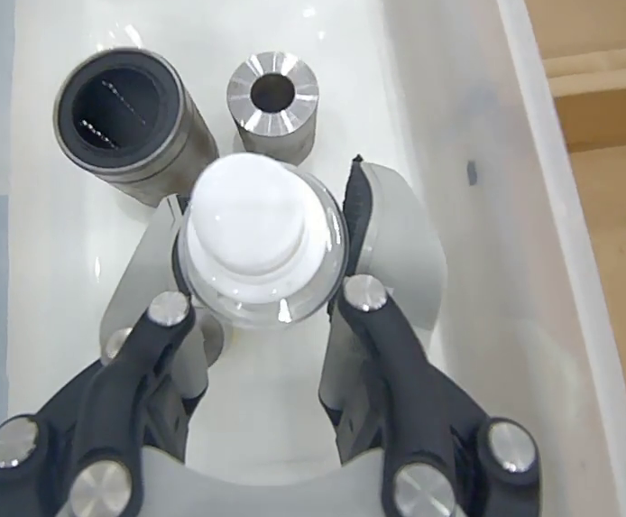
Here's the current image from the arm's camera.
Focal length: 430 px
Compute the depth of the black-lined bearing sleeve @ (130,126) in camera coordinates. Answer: 18.9 cm
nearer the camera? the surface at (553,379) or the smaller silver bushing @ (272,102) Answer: The surface at (553,379)
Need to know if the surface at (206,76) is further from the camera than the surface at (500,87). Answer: Yes
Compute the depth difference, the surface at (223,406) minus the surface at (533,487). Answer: 14.0 cm
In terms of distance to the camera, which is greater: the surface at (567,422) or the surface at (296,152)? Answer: The surface at (296,152)
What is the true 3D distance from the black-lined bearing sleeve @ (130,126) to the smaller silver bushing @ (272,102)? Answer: 6.9 cm
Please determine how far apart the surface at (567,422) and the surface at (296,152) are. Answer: 14.1 cm
